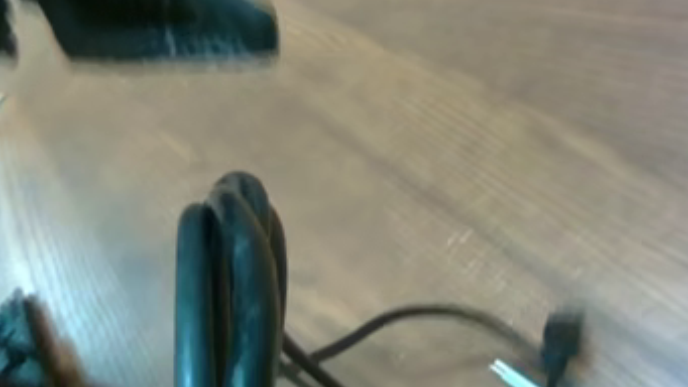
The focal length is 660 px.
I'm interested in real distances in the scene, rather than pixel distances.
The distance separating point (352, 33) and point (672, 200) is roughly 28 cm.
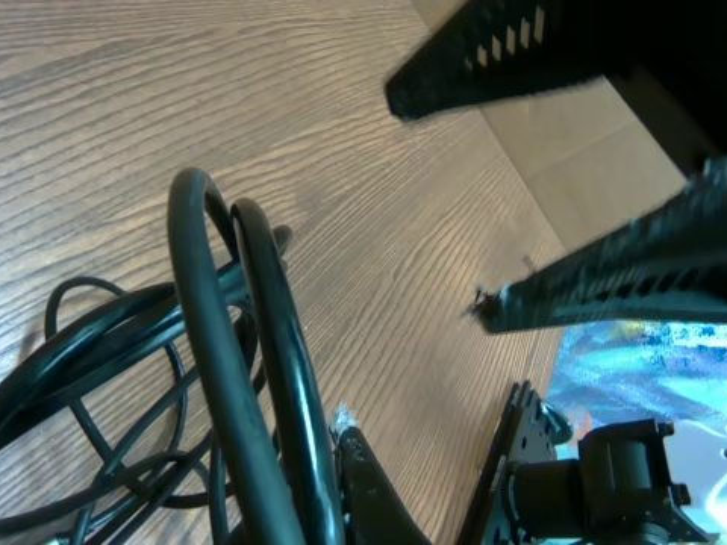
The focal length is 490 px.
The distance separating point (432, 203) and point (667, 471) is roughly 36 cm.
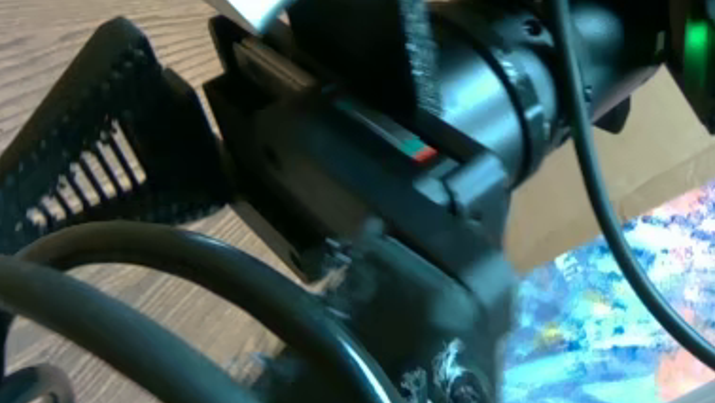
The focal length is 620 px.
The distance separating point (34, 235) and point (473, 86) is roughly 12 cm.
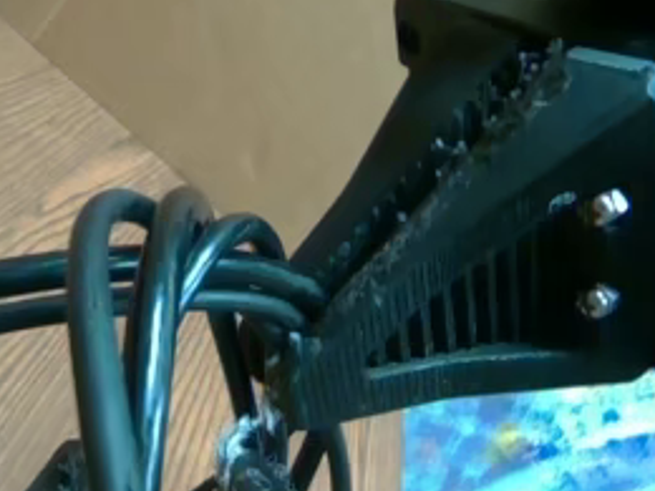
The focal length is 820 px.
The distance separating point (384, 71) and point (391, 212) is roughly 73 cm.
